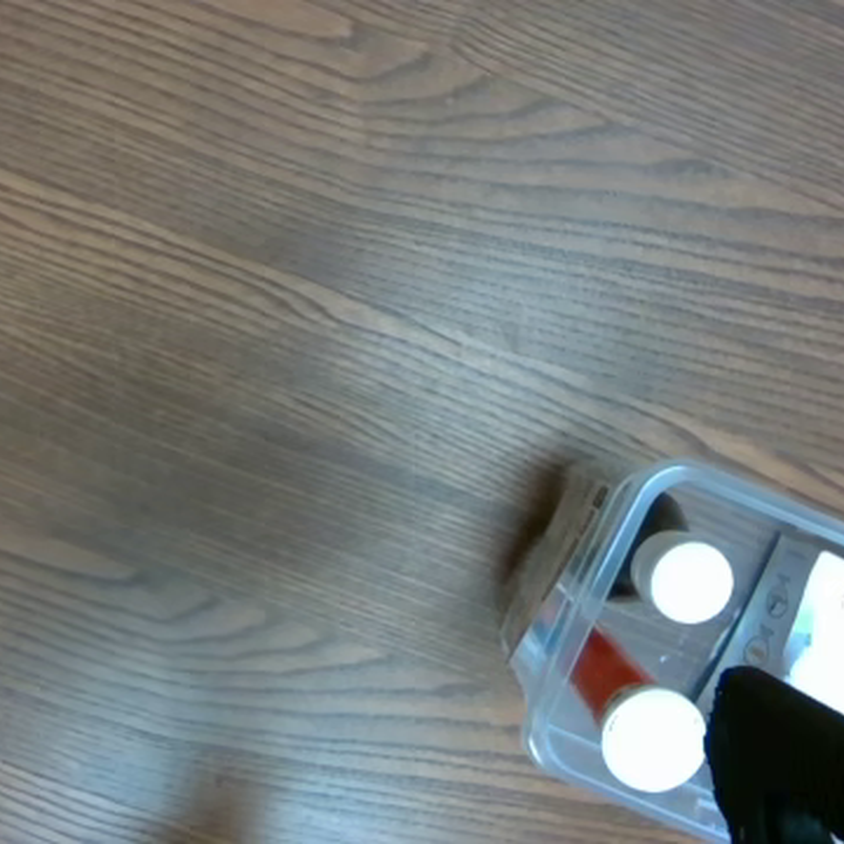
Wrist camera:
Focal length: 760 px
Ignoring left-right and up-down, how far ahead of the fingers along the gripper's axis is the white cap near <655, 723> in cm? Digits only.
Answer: 10.7
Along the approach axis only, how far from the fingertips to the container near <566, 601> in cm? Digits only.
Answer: 16.3
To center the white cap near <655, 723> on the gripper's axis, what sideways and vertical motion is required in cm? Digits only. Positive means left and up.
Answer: -10.1, -12.2
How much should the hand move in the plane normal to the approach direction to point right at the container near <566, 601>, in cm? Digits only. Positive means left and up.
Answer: -8.6, -11.8
